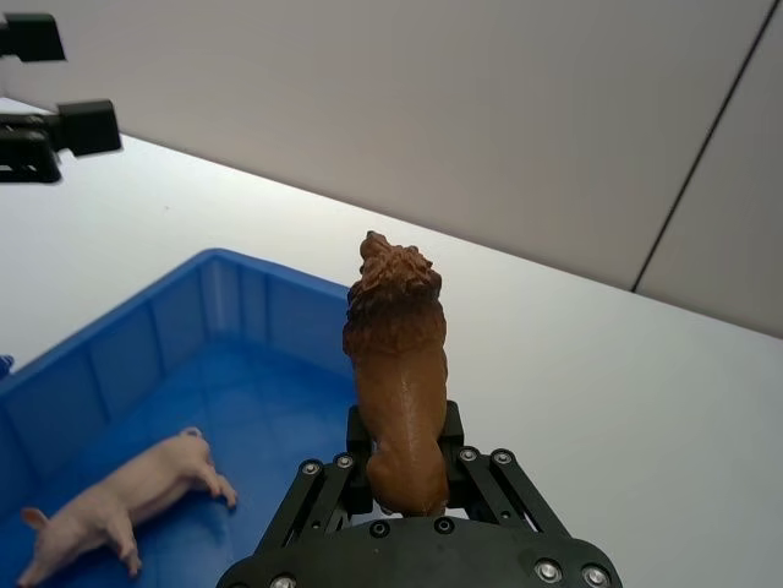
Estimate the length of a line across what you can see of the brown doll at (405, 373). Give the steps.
Real span ≈ 3.0 cm
Opposite edges: (355, 375), (446, 372)
Span in pixels = sqrt((446 - 355)^2 + (375 - 372)^2) = 91 px
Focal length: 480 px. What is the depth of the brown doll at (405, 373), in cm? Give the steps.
Distance = focal length * real span / span in pixels = 480 * 3.0 / 91 = 15.8 cm
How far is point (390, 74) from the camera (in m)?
0.50
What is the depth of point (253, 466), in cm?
28.4
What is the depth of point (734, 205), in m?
0.44
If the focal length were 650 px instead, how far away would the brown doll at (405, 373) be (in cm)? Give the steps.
Distance = focal length * real span / span in pixels = 650 * 3.0 / 91 = 21.4 cm
